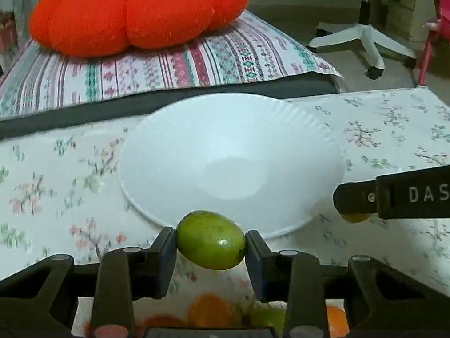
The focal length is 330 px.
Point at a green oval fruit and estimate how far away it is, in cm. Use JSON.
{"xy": [210, 246], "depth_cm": 14.2}
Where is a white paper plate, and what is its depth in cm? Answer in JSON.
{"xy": [170, 163], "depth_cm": 33.1}
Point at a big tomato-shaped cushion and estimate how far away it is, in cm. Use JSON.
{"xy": [137, 5], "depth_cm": 38.9}
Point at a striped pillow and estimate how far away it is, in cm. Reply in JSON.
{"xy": [157, 70], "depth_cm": 43.1}
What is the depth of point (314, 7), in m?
1.809
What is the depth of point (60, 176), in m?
0.340
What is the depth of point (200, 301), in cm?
21.0
